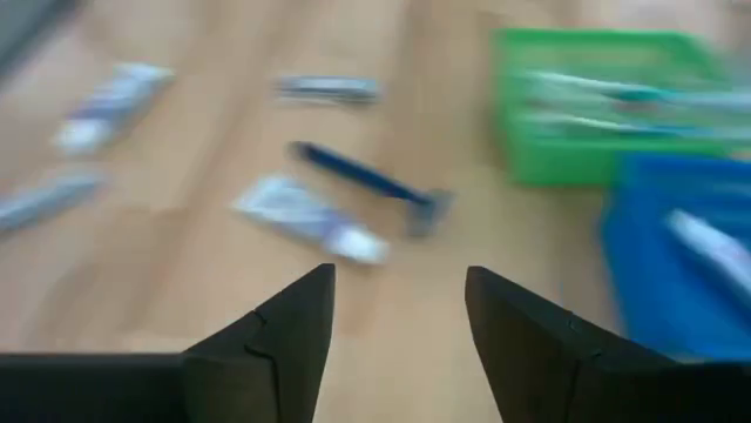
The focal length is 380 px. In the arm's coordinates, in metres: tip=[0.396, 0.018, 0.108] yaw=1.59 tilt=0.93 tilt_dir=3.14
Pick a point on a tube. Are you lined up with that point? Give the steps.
Tube: pixel (308, 220)
Spot straight below the gripper: (387, 363)
Error right in the image ≈ -0.048 m
Error up in the image ≈ 0.080 m
Image right, in the arm's axes = (cos(yaw), sin(yaw)) = (cos(1.59), sin(1.59)) = (-0.019, 1.000)
Image up, in the arm's axes = (-sin(yaw), cos(yaw)) = (-1.000, -0.019)
Move = error right * image right + error up * image up = -0.048 * (-0.019, 1.000) + 0.080 * (-1.000, -0.019) = (-0.079, -0.050) m
Goal = tip + move = (0.396, 0.018) + (-0.079, -0.050) = (0.317, -0.032) m
Length of the move = sqrt((-0.079)^2 + (-0.050)^2) = 0.093 m
Lined up (within 0.02 m)? 0.093 >= 0.02, so no
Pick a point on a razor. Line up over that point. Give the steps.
Razor: pixel (370, 182)
Spot straight below the gripper: (387, 363)
Error right in the image ≈ -0.010 m
Error up in the image ≈ 0.111 m
Image right, in the arm's axes = (cos(yaw), sin(yaw)) = (cos(1.59), sin(1.59)) = (-0.019, 1.000)
Image up, in the arm's axes = (-sin(yaw), cos(yaw)) = (-1.000, -0.019)
Move = error right * image right + error up * image up = -0.010 * (-0.019, 1.000) + 0.111 * (-1.000, -0.019) = (-0.111, -0.012) m
Goal = tip + move = (0.396, 0.018) + (-0.111, -0.012) = (0.285, 0.006) m
Length of the move = sqrt((-0.111)^2 + (-0.012)^2) = 0.112 m
Already lined up (within 0.02 m)? 0.112 >= 0.02, so no
